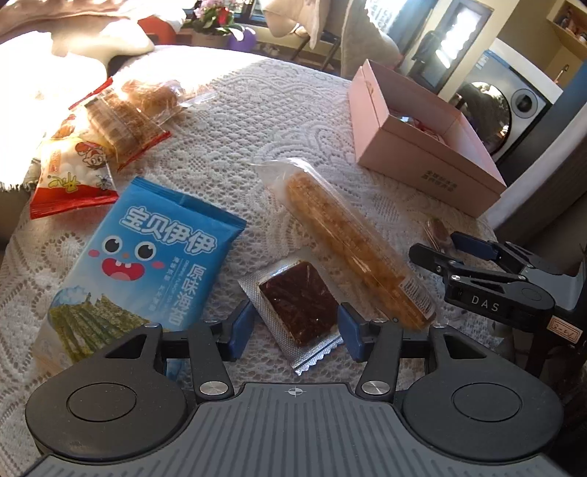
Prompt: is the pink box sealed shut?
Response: no, it's open

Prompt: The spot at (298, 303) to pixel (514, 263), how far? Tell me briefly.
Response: Approximately 0.209 m.

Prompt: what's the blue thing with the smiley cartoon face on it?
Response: it's a blue snack packet with a cartoon face and a picture of green strips on the front.

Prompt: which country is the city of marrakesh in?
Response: morocco

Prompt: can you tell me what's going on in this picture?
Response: several packaged snacks are laid out on a table with a pale patterned cloth, next to an open pink box, with black robot grippers in view and a washing machine in the background.

